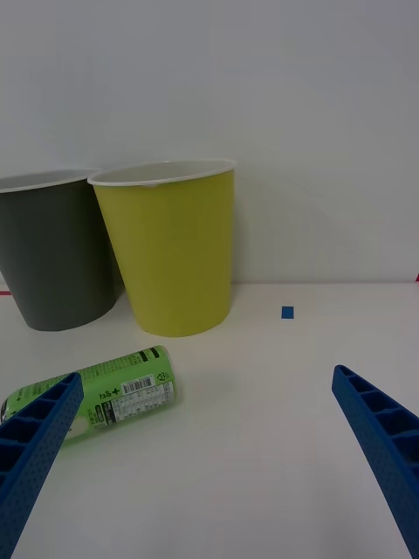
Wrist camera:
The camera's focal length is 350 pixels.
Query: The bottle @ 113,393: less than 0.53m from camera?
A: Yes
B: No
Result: A
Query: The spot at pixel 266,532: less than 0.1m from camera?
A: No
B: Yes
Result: A
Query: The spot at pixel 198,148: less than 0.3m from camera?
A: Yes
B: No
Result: B
